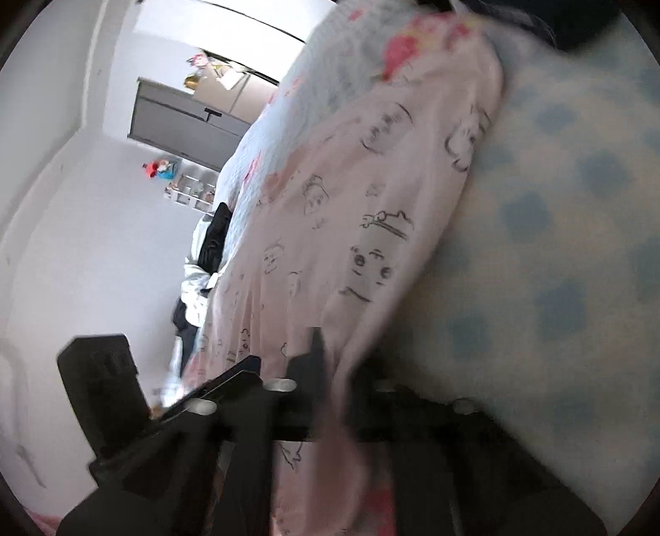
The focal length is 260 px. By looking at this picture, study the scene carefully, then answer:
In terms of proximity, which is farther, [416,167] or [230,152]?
[230,152]

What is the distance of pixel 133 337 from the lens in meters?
1.880

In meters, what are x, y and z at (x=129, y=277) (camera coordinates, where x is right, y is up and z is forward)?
(-1.967, -0.091, 1.987)

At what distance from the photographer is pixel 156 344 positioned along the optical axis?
199.9 centimetres

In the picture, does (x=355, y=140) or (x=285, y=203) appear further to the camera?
(x=285, y=203)

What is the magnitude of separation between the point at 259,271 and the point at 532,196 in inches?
9.62

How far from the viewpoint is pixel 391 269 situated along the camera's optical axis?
0.095m

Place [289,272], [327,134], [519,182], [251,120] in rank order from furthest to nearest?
[251,120]
[327,134]
[289,272]
[519,182]

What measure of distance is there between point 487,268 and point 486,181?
0.031 meters

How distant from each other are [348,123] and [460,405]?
0.702 feet

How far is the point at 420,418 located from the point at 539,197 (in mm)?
73

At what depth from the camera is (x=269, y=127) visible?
73.9cm

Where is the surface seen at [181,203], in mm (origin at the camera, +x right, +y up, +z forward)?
(-1649, 726, 2485)

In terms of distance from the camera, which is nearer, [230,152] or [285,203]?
[285,203]

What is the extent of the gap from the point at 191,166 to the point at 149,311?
1.762 meters

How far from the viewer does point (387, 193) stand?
110 millimetres

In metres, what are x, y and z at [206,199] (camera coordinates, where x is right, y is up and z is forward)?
(-1.364, 0.765, 2.580)

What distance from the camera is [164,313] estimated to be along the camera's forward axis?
2110 mm

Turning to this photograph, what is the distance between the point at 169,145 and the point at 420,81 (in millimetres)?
3343

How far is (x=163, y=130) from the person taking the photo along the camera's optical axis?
2.230 metres

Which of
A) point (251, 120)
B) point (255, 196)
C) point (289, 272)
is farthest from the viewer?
point (251, 120)

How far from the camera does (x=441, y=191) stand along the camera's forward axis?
8.4cm

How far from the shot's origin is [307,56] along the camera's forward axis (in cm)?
74.1
